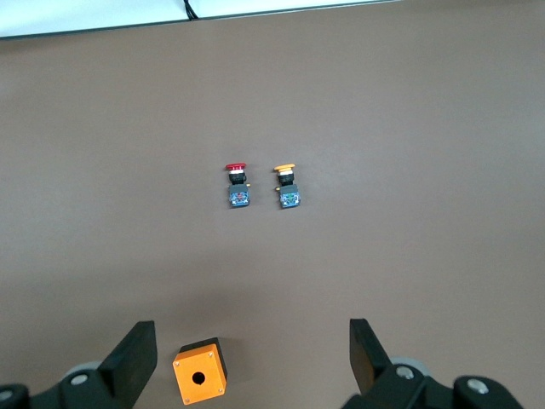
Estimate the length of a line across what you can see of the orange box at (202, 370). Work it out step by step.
Actual size ≈ 8.3 cm
Endpoints: (176, 378), (224, 364)
Size in the image = √((224 - 176)² + (378 - 364)²) = 50 px
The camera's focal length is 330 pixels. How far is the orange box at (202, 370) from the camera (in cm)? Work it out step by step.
Distance = focal length · actual size / size in the image = 330 · 8.3 / 50 = 54.8 cm
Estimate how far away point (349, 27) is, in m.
0.624
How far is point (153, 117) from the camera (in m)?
0.613
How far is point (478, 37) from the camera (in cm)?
63.4
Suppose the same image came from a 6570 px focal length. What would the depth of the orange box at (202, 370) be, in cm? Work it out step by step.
Distance = focal length · actual size / size in the image = 6570 · 8.3 / 50 = 1090.6 cm
